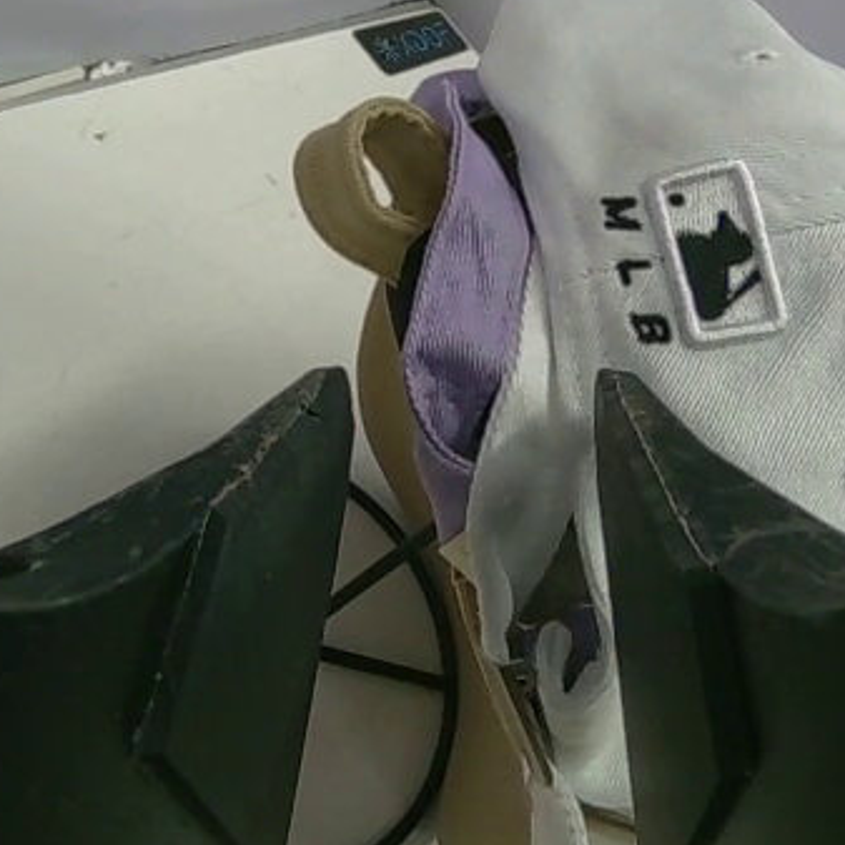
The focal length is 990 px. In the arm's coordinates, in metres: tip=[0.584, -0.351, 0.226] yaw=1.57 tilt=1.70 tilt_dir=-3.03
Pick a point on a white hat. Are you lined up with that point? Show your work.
White hat: pixel (826, 349)
Spot straight below the gripper: (469, 390)
Error right in the picture ≈ 0.041 m
Error up in the picture ≈ 0.007 m
Picture right, in the arm's axes = (cos(yaw), sin(yaw)) = (cos(1.57), sin(1.57)) = (0.001, 1.000)
Picture up, in the arm's axes = (-sin(yaw), cos(yaw)) = (-1.000, 0.001)
Move = error right * picture right + error up * picture up = 0.041 * (0.001, 1.000) + 0.007 * (-1.000, 0.001) = (-0.007, 0.041) m
Goal = tip + move = (0.584, -0.351) + (-0.007, 0.041) = (0.577, -0.310) m
Distance to move = sqrt((-0.007)^2 + 0.041^2) = 0.042 m
Lined up (within 0.02 m)? 0.042 >= 0.02, so no
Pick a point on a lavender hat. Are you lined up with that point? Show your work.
Lavender hat: pixel (477, 272)
Spot straight below the gripper: (469, 390)
Error right in the picture ≈ -0.004 m
Error up in the picture ≈ 0.019 m
Picture right, in the arm's axes = (cos(yaw), sin(yaw)) = (cos(1.57), sin(1.57)) = (0.001, 1.000)
Picture up, in the arm's axes = (-sin(yaw), cos(yaw)) = (-1.000, 0.001)
Move = error right * picture right + error up * picture up = -0.004 * (0.001, 1.000) + 0.019 * (-1.000, 0.001) = (-0.019, -0.004) m
Goal = tip + move = (0.584, -0.351) + (-0.019, -0.004) = (0.565, -0.355) m
Distance to move = sqrt((-0.019)^2 + (-0.004)^2) = 0.019 m
Lined up (within 0.02 m)? 0.019 < 0.02, so yes
